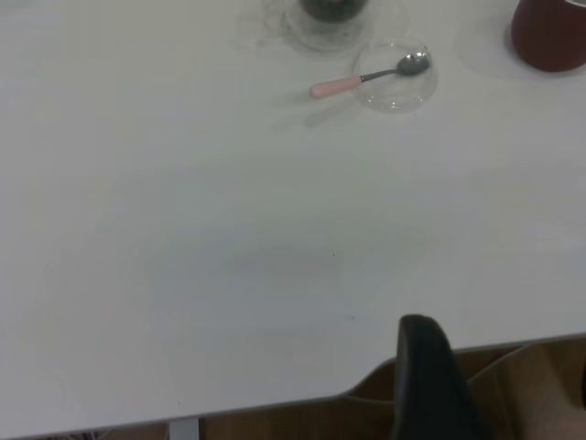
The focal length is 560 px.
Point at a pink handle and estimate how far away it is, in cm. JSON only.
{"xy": [324, 89], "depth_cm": 56.1}
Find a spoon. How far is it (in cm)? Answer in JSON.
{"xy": [414, 64], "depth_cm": 56.9}
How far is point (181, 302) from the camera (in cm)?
48.3
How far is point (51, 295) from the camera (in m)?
0.490
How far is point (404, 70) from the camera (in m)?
0.567
